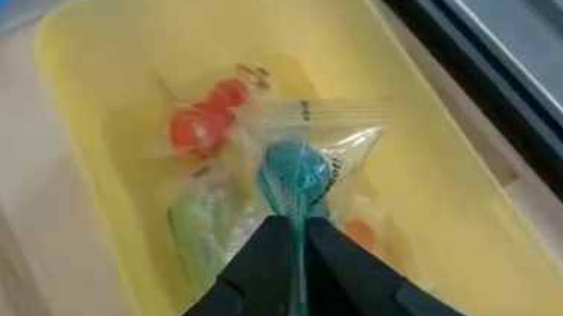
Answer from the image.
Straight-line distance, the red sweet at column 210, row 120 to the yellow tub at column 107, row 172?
53 mm.
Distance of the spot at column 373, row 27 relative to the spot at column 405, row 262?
100 mm.
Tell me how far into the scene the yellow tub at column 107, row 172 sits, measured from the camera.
218 mm.
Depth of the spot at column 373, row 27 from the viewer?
199 mm.
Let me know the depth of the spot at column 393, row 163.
224 mm.
